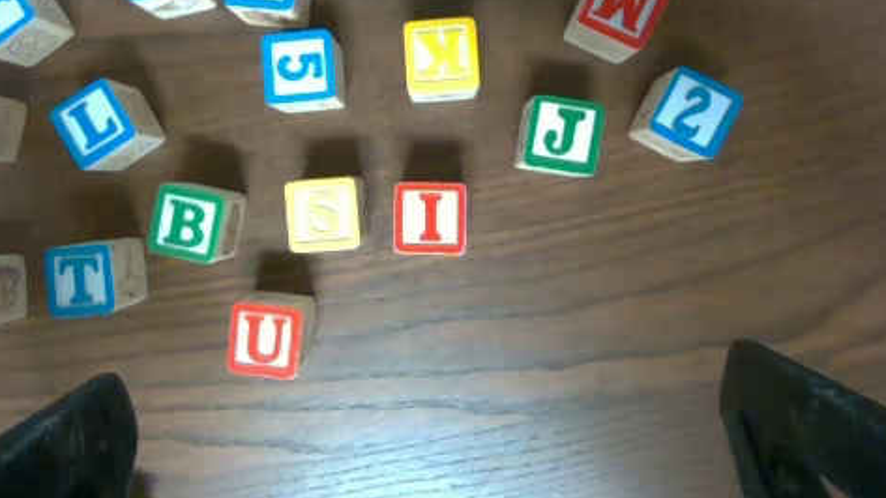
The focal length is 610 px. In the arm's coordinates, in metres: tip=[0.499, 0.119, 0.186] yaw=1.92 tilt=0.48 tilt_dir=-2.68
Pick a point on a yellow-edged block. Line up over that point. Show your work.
Yellow-edged block: at (441, 40)
Where the gripper would land: (434, 285)
Error right in the image ≈ 0.003 m
Error up in the image ≈ 0.105 m
Image right, in the arm's axes = (cos(yaw), sin(yaw)) = (cos(1.92), sin(1.92)) = (-0.342, 0.940)
Image up, in the arm's axes = (-sin(yaw), cos(yaw)) = (-0.940, -0.342)
Move = error right × image right + error up × image up = 0.003 × (-0.342, 0.940) + 0.105 × (-0.940, -0.342) = (-0.100, -0.033) m
Goal = tip + move = (0.499, 0.119) + (-0.100, -0.033) = (0.399, 0.086) m
Length of the move = √((-0.100)² + (-0.033)²) = 0.105 m
Lined up to begin with (within 0.02 m)? 0.105 ≥ 0.02, so no
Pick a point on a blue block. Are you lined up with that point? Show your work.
Blue block: at (83, 296)
Where the gripper would land: (434, 285)
Error right in the image ≈ -0.151 m
Error up in the image ≈ -0.003 m
Image right, in the arm's axes = (cos(yaw), sin(yaw)) = (cos(1.92), sin(1.92)) = (-0.342, 0.940)
Image up, in the arm's axes = (-sin(yaw), cos(yaw)) = (-0.940, -0.342)
Move = error right × image right + error up × image up = -0.151 × (-0.342, 0.940) + (-0.003) × (-0.940, -0.342) = (0.054, -0.141) m
Goal = tip + move = (0.499, 0.119) + (0.054, -0.141) = (0.553, -0.022) m
Length of the move = √(0.054² + (-0.141)²) = 0.151 m
Lined up (within 0.02 m)? 0.151 ≥ 0.02, so no
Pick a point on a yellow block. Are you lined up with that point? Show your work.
Yellow block: at (324, 201)
Where the gripper would land: (434, 285)
Error right in the image ≈ -0.046 m
Error up in the image ≈ 0.038 m
Image right, in the arm's axes = (cos(yaw), sin(yaw)) = (cos(1.92), sin(1.92)) = (-0.342, 0.940)
Image up, in the arm's axes = (-sin(yaw), cos(yaw)) = (-0.940, -0.342)
Move = error right × image right + error up × image up = -0.046 × (-0.342, 0.940) + 0.038 × (-0.940, -0.342) = (-0.020, -0.056) m
Goal = tip + move = (0.499, 0.119) + (-0.020, -0.056) = (0.479, 0.063) m
Length of the move = √((-0.020)² + (-0.056)²) = 0.059 m
Lined up (within 0.02 m)? 0.059 ≥ 0.02, so no
